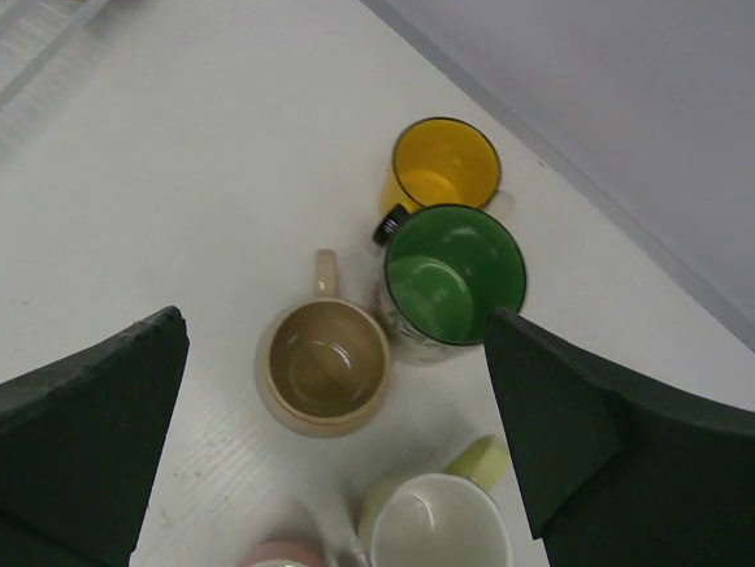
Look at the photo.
Direction check: does moving the green mug located at x=452, y=264 to the beige mug located at x=322, y=358 mean going left or right in the image?
(1) right (2) left
=> 2
In the camera image, is the handle located at x=326, y=258 up or down from the yellow mug located at x=445, y=163?
(1) down (2) up
=> 1
Could you work out how the beige mug located at x=322, y=358 must move to reach the handle located at x=326, y=258, in terms of the camera's left/right, up/down and forward/back?
(1) 0 centimeters to the right, 8 centimeters up, 3 centimeters back (2) 0 centimeters to the right, 8 centimeters down, 3 centimeters back
=> 1
Please state whether the beige mug located at x=322, y=358 is down or up from the green mug located at x=452, y=264 in the image frame.
(1) down (2) up
=> 1
To put the beige mug located at x=322, y=358 where the yellow mug located at x=445, y=163 is, should it go right or left in the photo?
(1) right (2) left
=> 1
Looking at the gripper camera image, is the beige mug located at x=322, y=358 narrower than 20 centimeters?
(1) Yes (2) No
=> 1
